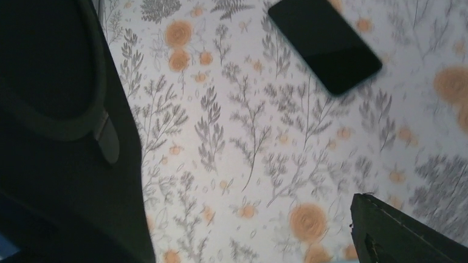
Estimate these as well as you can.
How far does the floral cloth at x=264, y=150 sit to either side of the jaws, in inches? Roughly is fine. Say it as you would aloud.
right by one inch

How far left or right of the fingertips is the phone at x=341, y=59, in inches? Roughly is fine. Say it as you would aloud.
right by four inches

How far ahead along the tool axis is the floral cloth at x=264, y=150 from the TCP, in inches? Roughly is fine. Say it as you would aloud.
eight inches

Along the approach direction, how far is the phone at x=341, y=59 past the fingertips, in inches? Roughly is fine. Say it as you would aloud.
nine inches

